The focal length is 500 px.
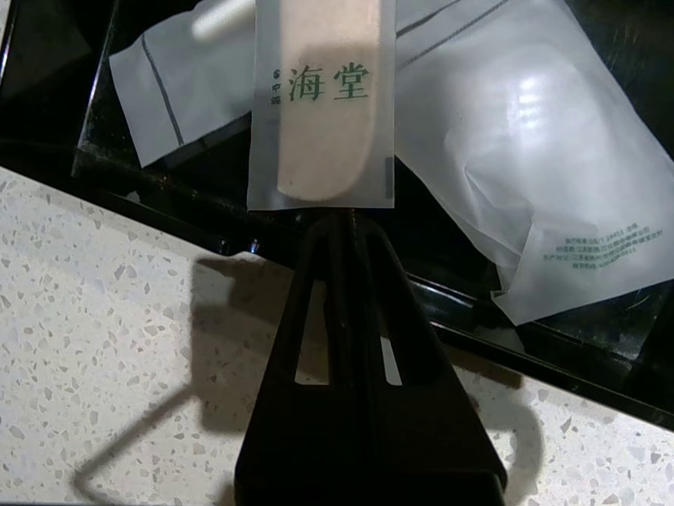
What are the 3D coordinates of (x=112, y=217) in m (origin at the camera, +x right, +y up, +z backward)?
(-0.084, 0.013, -0.179)

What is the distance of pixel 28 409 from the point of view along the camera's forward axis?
0.624ft

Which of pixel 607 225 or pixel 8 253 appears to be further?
pixel 8 253

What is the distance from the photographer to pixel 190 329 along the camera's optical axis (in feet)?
0.59

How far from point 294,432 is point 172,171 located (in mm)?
115

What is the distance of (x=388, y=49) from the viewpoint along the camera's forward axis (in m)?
0.13

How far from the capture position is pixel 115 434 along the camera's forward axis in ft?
0.61

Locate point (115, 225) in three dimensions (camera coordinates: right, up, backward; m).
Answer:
(-0.083, 0.010, -0.179)

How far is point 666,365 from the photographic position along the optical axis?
0.461 ft

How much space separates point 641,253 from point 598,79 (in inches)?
1.73

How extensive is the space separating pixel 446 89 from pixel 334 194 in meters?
0.04

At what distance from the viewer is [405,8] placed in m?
0.14

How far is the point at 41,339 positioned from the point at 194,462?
0.253 feet

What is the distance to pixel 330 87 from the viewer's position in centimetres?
12.9

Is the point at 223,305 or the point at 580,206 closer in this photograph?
the point at 580,206

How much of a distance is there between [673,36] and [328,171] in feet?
0.33

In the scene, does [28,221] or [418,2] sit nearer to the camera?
[418,2]

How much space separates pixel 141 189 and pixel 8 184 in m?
0.07

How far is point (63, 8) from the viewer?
0.14 metres

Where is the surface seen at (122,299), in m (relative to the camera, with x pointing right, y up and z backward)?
(-0.081, -0.017, -0.181)

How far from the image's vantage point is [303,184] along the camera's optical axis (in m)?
0.13
